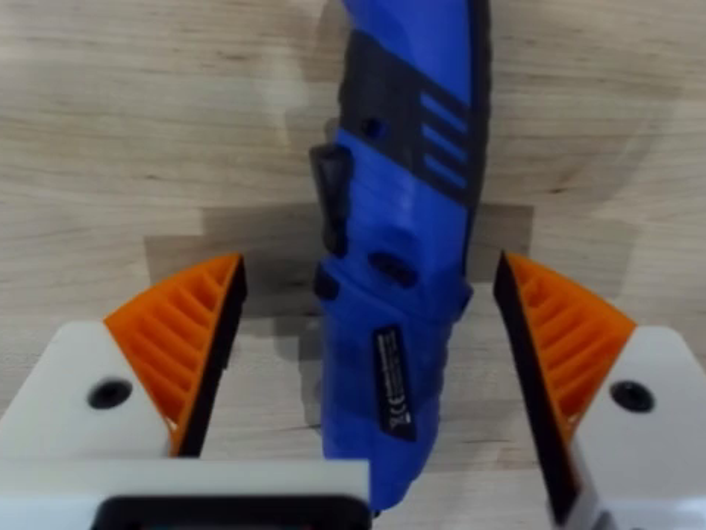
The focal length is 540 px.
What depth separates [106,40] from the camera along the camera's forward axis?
169 millimetres

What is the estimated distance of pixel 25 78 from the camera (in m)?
0.17

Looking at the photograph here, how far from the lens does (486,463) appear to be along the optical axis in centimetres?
26.9

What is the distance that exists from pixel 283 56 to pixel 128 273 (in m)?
0.10

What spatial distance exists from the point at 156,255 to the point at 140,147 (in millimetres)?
41

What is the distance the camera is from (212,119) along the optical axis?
0.18m

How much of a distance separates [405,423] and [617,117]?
13.5 centimetres

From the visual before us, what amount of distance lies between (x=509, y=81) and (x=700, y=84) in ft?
0.24

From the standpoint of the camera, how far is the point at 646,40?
7.28 inches

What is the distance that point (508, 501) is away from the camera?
283 millimetres

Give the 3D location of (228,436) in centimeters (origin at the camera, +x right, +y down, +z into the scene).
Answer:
(-5.6, 7.7, 24.5)

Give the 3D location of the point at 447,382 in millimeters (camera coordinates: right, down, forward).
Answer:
(43, 53, 244)

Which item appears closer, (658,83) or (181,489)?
(181,489)

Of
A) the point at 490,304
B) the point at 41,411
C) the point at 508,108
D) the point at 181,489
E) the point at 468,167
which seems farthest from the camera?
the point at 490,304

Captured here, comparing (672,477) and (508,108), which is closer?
(672,477)

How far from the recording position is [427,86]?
0.15 meters

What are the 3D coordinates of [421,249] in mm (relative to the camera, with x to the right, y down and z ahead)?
(21, -5, 167)

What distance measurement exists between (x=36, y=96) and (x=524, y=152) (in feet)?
0.55

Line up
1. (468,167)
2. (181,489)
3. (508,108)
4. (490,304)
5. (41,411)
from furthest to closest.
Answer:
(490,304), (508,108), (468,167), (41,411), (181,489)

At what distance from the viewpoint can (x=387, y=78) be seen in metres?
0.16

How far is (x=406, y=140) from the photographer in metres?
0.15

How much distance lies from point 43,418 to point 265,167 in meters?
0.11
